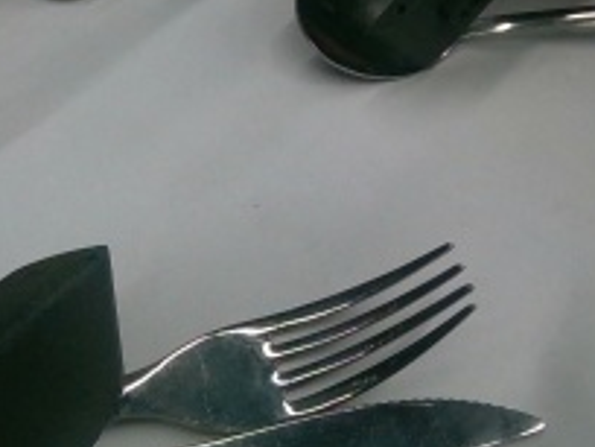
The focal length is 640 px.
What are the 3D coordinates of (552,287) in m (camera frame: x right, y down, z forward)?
(0.061, 0.015, 0.146)

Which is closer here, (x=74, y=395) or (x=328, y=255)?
(x=74, y=395)

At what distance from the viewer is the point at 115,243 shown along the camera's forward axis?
154 mm

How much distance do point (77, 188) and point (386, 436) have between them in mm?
97

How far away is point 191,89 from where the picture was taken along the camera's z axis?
0.614 ft

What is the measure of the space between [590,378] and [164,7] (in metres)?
0.168

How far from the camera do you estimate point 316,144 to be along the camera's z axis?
6.85 inches

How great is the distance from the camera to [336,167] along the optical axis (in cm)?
16.9

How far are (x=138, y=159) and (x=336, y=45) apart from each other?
64mm

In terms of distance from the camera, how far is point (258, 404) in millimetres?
128

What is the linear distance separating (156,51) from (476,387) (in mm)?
136

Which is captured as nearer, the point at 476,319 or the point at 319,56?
the point at 476,319

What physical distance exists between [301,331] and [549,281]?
0.199 feet

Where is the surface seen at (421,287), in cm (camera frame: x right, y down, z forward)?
(2.9, 1.5, 14.6)

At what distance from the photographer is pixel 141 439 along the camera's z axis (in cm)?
12.6

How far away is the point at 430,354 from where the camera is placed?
0.445 ft

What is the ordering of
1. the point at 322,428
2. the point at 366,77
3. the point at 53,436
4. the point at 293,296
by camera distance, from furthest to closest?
1. the point at 366,77
2. the point at 293,296
3. the point at 322,428
4. the point at 53,436

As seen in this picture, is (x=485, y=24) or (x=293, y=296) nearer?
(x=293, y=296)

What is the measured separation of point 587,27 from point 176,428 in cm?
17.9

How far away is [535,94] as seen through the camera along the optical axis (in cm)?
18.7

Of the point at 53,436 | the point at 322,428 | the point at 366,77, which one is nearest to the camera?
the point at 53,436

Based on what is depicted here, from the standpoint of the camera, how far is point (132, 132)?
0.176 m

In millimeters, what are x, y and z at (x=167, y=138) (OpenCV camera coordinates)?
(-34, -23, 175)
